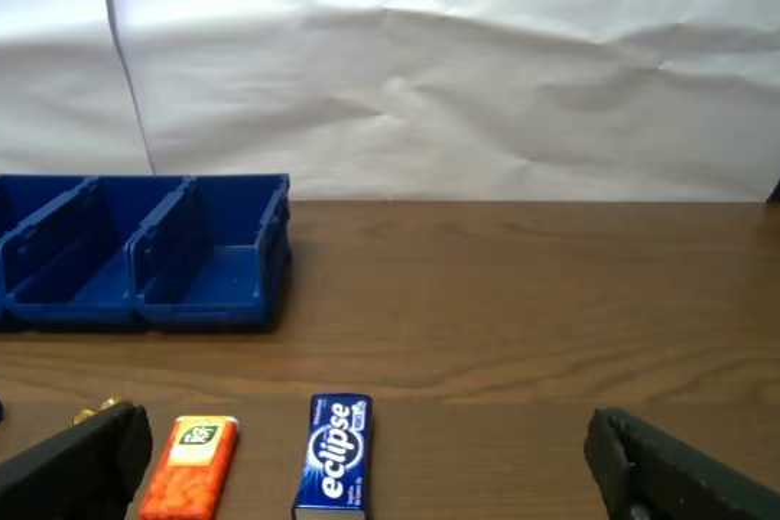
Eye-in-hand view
* **range to the orange box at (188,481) from gripper tips (m):** 0.204
* **measured fingertip distance to the blue packet at (332,497) (m):** 0.167
